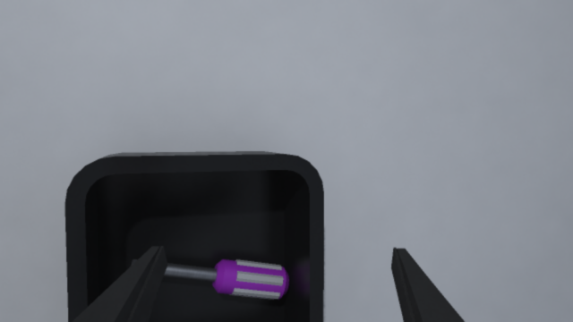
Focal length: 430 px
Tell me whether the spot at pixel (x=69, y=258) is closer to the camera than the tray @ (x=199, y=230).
yes
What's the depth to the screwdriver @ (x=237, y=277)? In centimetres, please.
23.1 cm
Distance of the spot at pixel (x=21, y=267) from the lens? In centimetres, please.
22.0 cm
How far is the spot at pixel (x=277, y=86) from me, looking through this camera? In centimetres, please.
25.5 cm
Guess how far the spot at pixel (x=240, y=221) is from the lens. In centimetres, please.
25.0 cm
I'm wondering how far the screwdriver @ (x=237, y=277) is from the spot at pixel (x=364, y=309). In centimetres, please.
9.8 cm
